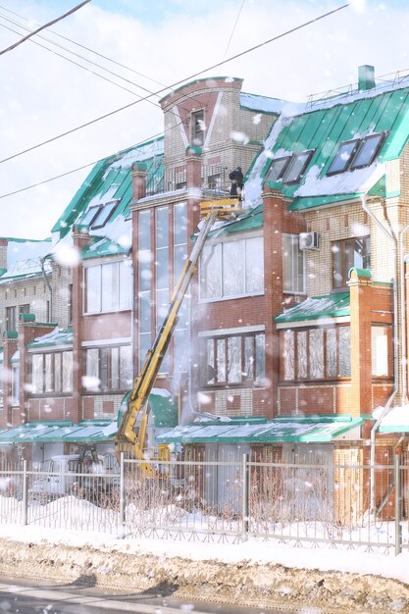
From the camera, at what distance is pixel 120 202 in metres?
41.5

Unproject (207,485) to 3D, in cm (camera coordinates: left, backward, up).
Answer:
(-8, -3148, -509)

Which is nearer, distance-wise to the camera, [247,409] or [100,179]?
[247,409]

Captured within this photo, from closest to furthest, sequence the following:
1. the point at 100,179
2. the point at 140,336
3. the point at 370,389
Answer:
the point at 370,389 < the point at 140,336 < the point at 100,179

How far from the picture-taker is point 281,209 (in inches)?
1268

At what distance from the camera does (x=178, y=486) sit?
28.2 metres

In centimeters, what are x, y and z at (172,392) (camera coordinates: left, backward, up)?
(101, -3444, -268)

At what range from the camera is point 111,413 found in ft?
123

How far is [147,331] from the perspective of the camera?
36.0 meters

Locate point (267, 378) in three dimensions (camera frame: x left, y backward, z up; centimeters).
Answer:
(-179, -3147, -203)

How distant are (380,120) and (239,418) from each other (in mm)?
9841

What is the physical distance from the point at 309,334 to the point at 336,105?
8.91m

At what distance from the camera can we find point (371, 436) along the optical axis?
28578 mm

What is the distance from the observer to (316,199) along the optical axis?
105ft

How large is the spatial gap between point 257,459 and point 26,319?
14.0 m

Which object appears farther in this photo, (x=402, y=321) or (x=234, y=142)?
(x=234, y=142)

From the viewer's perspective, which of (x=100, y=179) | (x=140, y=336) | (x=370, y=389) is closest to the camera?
(x=370, y=389)

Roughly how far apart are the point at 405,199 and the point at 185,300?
310 inches

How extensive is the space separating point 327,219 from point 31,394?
14962mm

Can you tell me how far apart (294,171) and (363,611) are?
2202 cm

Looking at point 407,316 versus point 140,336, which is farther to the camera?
point 140,336

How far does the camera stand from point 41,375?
135 feet

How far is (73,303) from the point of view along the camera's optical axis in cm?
3953
